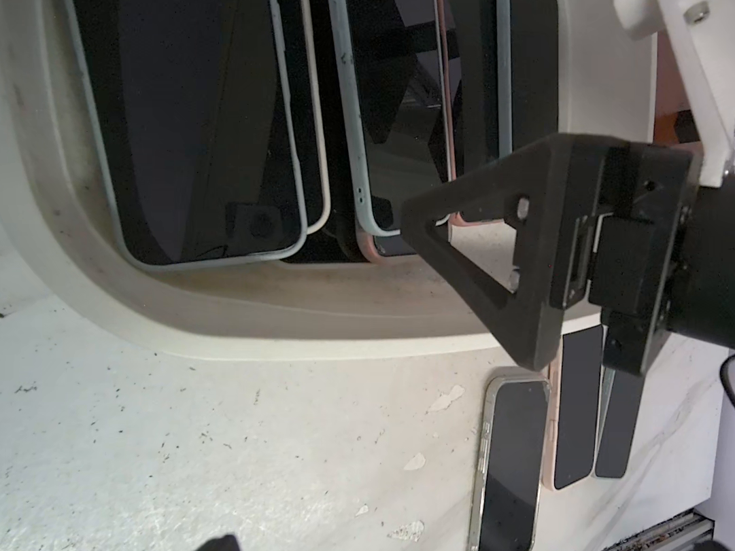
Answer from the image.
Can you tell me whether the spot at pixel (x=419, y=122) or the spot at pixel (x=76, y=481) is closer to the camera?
The spot at pixel (x=76, y=481).
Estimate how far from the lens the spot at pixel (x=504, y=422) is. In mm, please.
350 mm.
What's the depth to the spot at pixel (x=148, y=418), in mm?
238 mm.
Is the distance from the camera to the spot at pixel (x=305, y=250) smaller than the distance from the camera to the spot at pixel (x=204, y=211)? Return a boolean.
False
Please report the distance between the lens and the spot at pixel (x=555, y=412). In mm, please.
383 mm.
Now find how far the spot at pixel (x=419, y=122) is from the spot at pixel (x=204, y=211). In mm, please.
127 mm.
